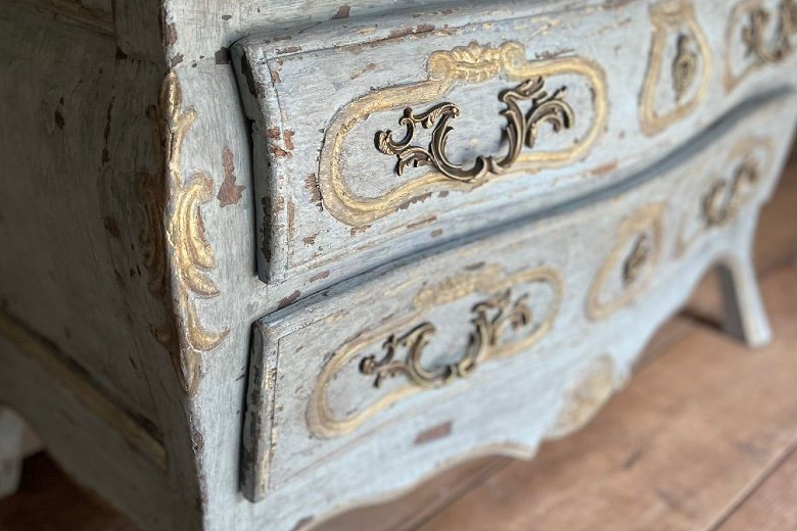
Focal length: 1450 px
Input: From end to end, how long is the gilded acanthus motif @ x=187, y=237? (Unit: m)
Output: 0.22 m
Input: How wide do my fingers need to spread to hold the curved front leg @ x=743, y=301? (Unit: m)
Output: 0.05 m
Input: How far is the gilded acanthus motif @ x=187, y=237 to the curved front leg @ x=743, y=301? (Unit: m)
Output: 1.04 m
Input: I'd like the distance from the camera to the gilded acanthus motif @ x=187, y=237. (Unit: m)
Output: 0.99 m
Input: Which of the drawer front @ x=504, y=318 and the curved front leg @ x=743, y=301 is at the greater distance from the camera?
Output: the curved front leg
